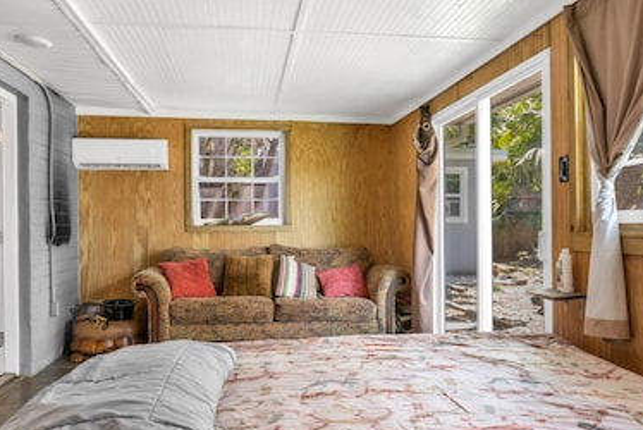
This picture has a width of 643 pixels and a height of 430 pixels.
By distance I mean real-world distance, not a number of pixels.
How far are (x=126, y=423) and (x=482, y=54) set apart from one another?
134 inches

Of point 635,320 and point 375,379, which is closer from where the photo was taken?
point 375,379

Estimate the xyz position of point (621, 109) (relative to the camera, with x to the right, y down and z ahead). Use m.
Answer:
(1.27, -0.45, 2.17)

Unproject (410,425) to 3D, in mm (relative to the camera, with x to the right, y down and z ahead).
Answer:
(240, 571, 1371)

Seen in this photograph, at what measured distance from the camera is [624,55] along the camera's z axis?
7.13 feet

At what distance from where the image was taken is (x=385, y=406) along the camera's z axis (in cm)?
153

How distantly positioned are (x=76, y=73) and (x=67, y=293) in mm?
2066

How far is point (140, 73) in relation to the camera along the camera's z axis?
4.18 metres

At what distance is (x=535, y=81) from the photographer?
387cm

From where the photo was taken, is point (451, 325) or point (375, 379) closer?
point (375, 379)

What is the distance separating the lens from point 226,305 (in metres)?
4.57

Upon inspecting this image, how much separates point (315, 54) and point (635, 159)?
221 cm

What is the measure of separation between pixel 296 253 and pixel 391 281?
3.73 ft

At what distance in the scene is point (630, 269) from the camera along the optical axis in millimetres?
2221

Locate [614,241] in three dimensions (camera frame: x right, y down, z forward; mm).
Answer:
(1285, 118, 2234)

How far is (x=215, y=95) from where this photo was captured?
491 cm

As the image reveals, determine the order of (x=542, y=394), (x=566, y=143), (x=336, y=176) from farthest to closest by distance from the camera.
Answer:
(x=336, y=176) > (x=566, y=143) > (x=542, y=394)

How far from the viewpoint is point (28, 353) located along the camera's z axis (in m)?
4.01

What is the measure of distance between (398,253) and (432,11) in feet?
9.95

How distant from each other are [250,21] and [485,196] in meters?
2.07

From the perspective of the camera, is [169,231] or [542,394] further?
[169,231]

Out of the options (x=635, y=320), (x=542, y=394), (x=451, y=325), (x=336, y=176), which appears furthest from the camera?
(x=336, y=176)

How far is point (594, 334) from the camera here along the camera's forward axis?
2.26 metres
